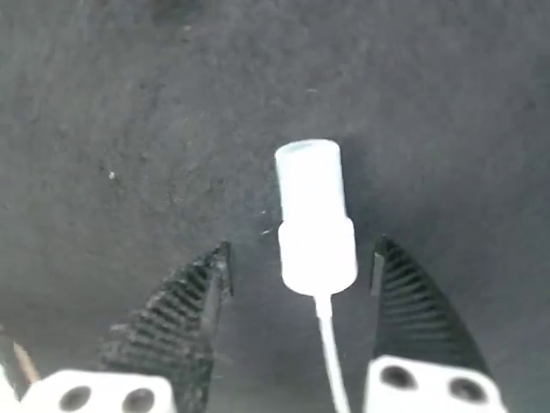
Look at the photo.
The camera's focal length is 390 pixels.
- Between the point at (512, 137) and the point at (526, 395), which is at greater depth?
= point at (526, 395)
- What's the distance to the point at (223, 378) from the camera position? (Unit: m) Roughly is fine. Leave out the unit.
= 0.16
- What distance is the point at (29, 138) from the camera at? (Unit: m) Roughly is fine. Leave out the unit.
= 0.12
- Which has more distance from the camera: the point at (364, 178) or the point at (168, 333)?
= point at (364, 178)
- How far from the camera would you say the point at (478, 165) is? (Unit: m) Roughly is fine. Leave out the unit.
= 0.11
